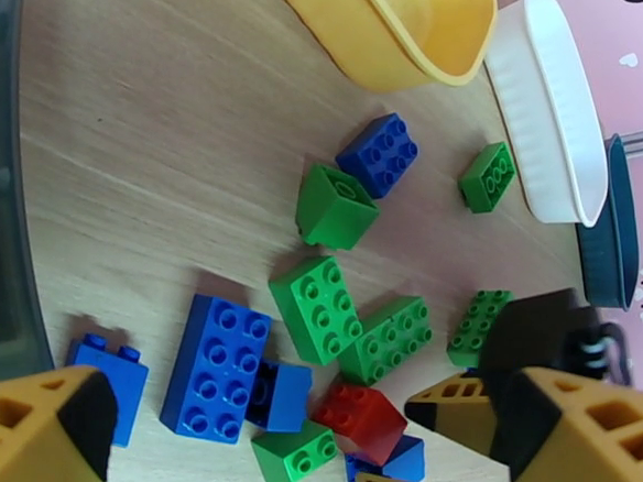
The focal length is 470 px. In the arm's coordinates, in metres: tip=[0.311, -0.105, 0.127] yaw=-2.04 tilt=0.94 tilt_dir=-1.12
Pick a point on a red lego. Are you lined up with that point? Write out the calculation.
Red lego: pixel (358, 412)
Going straight down, the gripper lands at: (132, 335)
Gap right in the picture ≈ 0.109 m
Gap up in the picture ≈ -0.045 m
Picture right, in the arm's axes = (cos(yaw), sin(yaw)) = (cos(-2.04), sin(-2.04)) = (-0.452, -0.892)
Picture up, in the arm's axes = (-sin(yaw), cos(yaw)) = (0.892, -0.452)
Move = gap right · picture right + gap up · picture up = 0.109 · (-0.452, -0.892) + (-0.045) · (0.892, -0.452) = (-0.089, -0.077) m
Goal = tip + move = (0.311, -0.105) + (-0.089, -0.077) = (0.222, -0.182) m
Length of the move = √((-0.089)² + (-0.077)²) = 0.118 m
Lined up (within 0.02 m)? 0.118 ≥ 0.02, so no
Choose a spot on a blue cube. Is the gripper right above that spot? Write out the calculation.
Blue cube: pixel (382, 152)
Going straight down, the gripper lands at: (132, 335)
Gap right in the picture ≈ 0.136 m
Gap up in the picture ≈ 0.099 m
Picture right, in the arm's axes = (cos(yaw), sin(yaw)) = (cos(-2.04), sin(-2.04)) = (-0.452, -0.892)
Picture up, in the arm's axes = (-sin(yaw), cos(yaw)) = (0.892, -0.452)
Move = gap right · picture right + gap up · picture up = 0.136 · (-0.452, -0.892) + 0.099 · (0.892, -0.452) = (0.027, -0.166) m
Goal = tip + move = (0.311, -0.105) + (0.027, -0.166) = (0.338, -0.271) m
Length of the move = √(0.027² + (-0.166)²) = 0.168 m
Lined up (within 0.02 m)? 0.168 ≥ 0.02, so no
